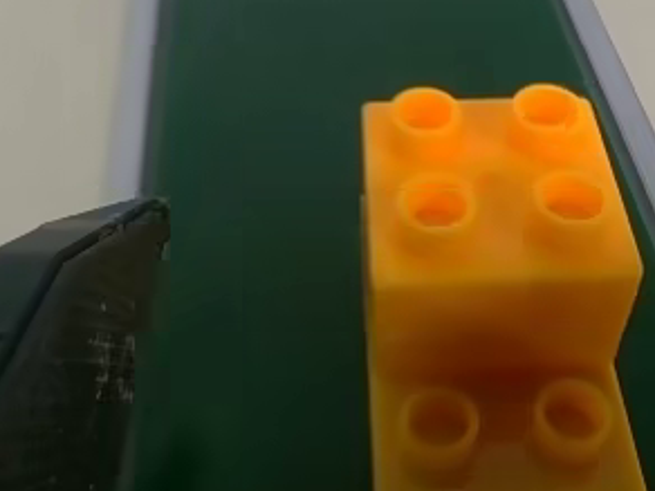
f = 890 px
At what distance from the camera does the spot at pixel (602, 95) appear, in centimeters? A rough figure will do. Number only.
15
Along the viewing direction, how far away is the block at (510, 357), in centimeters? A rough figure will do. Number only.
10
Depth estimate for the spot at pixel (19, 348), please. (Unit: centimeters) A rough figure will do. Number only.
7
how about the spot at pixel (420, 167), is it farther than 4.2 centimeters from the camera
yes
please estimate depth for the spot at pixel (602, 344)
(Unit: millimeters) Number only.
94
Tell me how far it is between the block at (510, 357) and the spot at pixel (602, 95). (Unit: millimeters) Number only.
73
